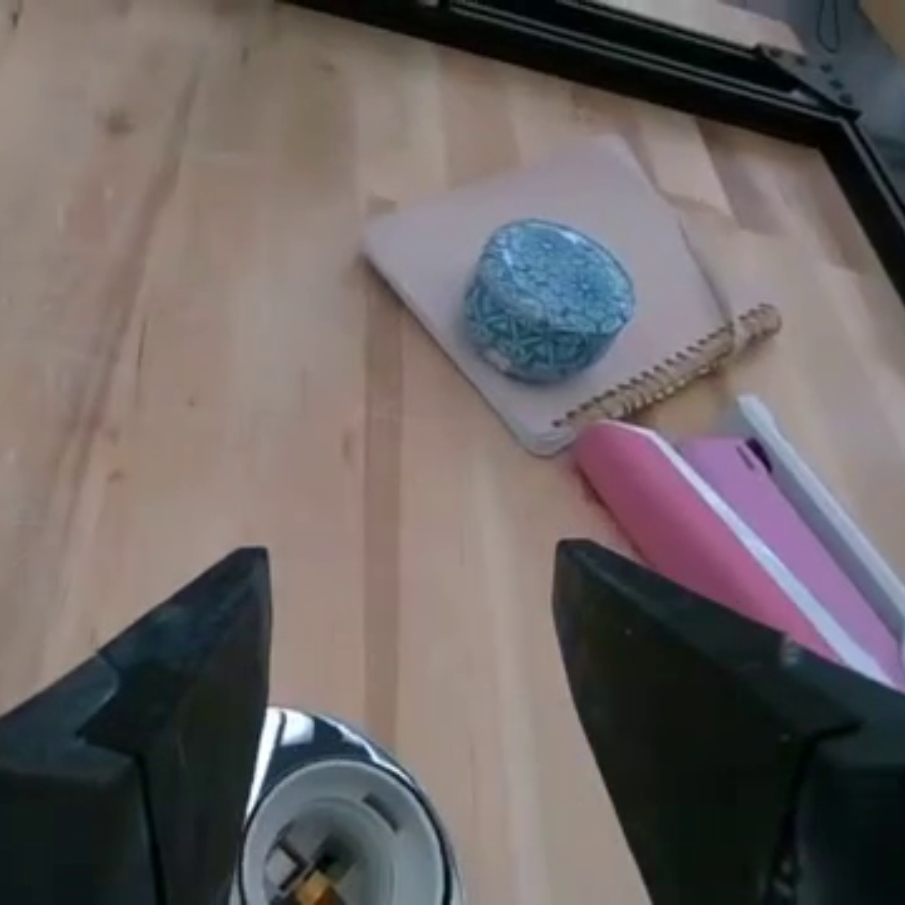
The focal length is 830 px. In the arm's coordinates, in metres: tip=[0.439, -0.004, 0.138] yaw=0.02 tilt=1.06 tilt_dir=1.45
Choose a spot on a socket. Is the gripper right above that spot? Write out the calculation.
Socket: pixel (333, 843)
Where the gripper would land: (244, 850)
Offset right in the image: about 0.024 m
Offset up in the image: about 0.004 m
Image right, in the arm's axes = (cos(yaw), sin(yaw)) = (cos(0.02), sin(0.02)) = (1.000, 0.020)
Image up, in the arm's axes = (-sin(yaw), cos(yaw)) = (-0.020, 1.000)
Move = offset right * image right + offset up * image up = 0.024 * (1.000, 0.020) + 0.004 * (-0.020, 1.000) = (0.024, 0.004) m
Target = tip + move = (0.439, -0.004) + (0.024, 0.004) = (0.463, 0.000) m
Distance to move = sqrt(0.024^2 + 0.004^2) = 0.024 m
Lined up (within 0.02 m)? 0.024 >= 0.02, so no
